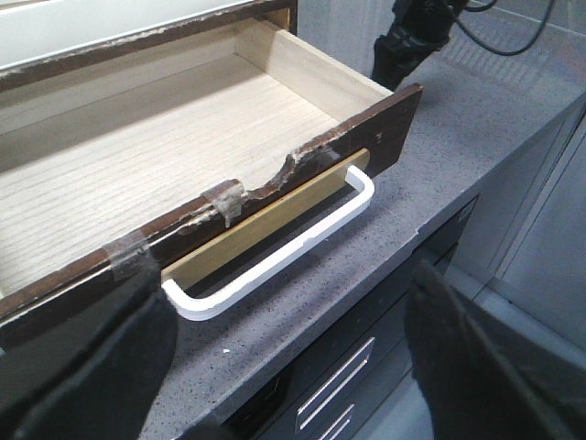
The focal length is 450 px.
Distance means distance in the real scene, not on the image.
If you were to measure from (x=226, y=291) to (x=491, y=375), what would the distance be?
0.635 feet

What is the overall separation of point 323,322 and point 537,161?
744 mm

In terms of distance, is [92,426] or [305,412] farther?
[305,412]

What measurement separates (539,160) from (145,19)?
877 millimetres

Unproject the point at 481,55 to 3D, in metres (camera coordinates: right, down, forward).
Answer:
(0.327, -0.252, 0.791)

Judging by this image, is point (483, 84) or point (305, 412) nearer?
point (305, 412)

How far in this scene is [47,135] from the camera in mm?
384

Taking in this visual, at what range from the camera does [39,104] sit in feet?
1.265

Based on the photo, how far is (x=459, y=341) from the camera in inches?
3.39

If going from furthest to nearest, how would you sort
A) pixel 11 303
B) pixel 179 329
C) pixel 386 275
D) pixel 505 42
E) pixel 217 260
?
pixel 505 42, pixel 386 275, pixel 179 329, pixel 217 260, pixel 11 303

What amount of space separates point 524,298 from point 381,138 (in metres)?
1.052

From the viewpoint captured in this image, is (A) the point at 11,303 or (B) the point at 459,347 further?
(A) the point at 11,303

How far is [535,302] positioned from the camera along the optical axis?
1.180 meters

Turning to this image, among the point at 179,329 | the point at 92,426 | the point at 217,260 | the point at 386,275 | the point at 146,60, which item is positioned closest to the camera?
the point at 92,426

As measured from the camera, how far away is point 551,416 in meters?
0.063

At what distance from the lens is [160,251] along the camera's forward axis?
0.783 ft

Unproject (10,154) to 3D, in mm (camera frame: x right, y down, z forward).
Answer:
(-228, -36, 365)

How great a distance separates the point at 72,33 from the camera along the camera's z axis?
1.023 ft

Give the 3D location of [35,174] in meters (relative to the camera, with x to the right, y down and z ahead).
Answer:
(-0.200, -0.019, 0.351)

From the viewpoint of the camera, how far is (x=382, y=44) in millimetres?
532

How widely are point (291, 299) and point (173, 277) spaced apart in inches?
7.34

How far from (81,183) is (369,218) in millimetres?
293

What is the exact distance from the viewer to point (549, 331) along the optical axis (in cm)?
120.7
